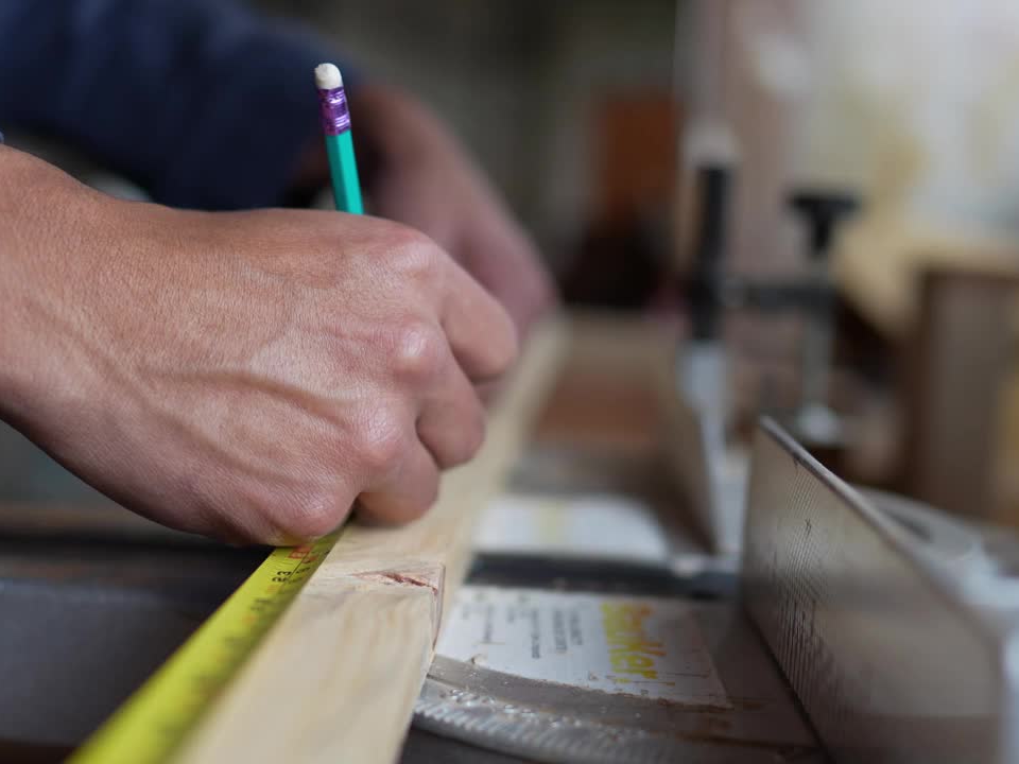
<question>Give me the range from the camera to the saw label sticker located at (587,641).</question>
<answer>About 0.402 metres.</answer>
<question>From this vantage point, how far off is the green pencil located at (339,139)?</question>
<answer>About 0.428 metres.</answer>
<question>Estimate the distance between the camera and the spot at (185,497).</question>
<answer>About 0.378 metres.</answer>
